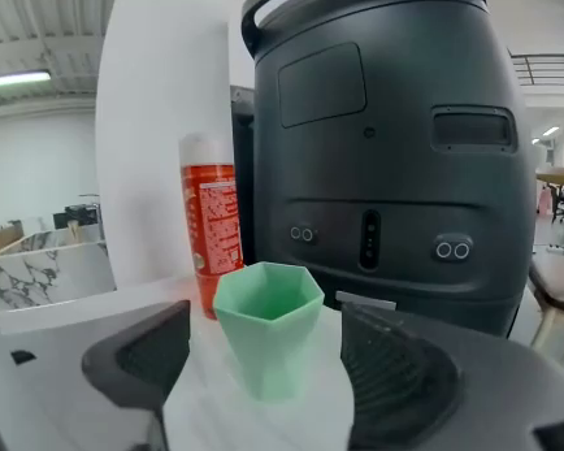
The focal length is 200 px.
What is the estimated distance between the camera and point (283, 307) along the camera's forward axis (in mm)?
110

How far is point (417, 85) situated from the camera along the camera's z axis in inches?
7.86

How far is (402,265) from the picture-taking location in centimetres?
26.2

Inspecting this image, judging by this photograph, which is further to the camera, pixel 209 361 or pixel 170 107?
pixel 170 107

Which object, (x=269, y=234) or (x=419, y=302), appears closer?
(x=419, y=302)

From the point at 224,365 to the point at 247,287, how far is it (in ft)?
0.350

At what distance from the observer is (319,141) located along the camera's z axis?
29.4 centimetres

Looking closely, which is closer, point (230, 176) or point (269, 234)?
point (230, 176)

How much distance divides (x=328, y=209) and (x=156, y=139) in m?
0.297

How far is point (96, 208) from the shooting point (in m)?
1.007

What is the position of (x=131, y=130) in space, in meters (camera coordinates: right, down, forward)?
(-0.225, -0.140, 0.226)

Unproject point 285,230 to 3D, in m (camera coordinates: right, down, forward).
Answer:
(0.006, 0.010, 0.373)

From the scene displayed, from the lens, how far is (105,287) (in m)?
0.456

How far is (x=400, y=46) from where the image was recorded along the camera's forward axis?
19.3 cm

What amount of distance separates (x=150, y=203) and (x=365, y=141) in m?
0.337

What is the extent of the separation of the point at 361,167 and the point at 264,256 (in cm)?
26.1

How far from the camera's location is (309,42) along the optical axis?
0.850 ft

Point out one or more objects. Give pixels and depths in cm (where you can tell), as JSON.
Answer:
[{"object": "dark grey machine", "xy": [394, 133], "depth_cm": 23.3}, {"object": "orange-red bottle", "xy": [213, 224], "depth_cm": 18.4}, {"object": "white tabletop", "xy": [57, 320]}, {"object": "green faceted plastic cup", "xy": [267, 330]}]
